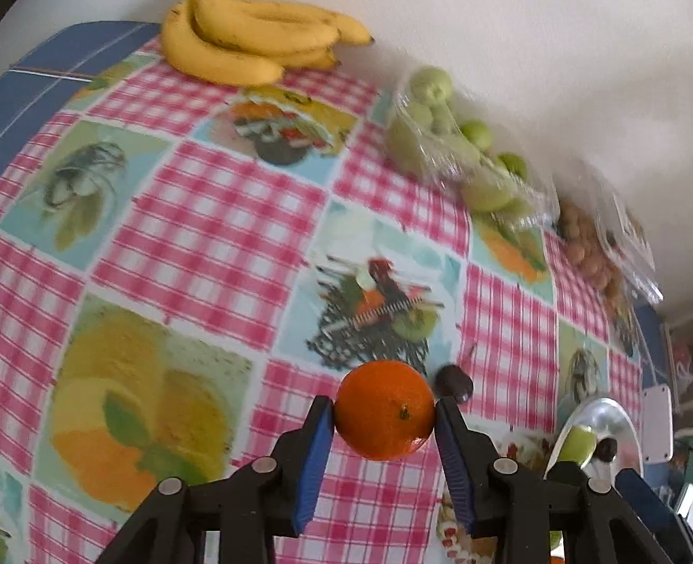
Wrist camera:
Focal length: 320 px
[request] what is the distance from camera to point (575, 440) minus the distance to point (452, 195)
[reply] -105 millimetres
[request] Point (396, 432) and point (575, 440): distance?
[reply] 201 millimetres
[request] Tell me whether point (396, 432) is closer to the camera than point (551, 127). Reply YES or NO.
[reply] YES
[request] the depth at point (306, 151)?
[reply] 248 millimetres
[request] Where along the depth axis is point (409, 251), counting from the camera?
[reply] 241 millimetres
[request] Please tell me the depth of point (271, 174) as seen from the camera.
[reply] 226 millimetres
